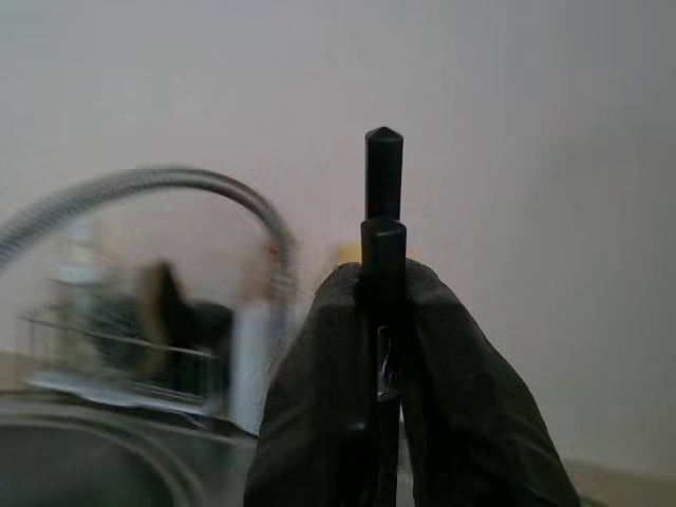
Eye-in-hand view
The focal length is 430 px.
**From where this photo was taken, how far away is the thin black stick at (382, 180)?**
about 88 millimeters

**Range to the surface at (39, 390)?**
about 436 millimeters

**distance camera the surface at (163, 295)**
about 404 millimeters

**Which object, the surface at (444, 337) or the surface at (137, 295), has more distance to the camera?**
the surface at (137, 295)

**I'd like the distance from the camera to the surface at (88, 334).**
about 406 millimeters

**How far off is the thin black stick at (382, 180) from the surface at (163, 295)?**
about 365 millimeters

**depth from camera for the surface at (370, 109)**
about 415 millimeters

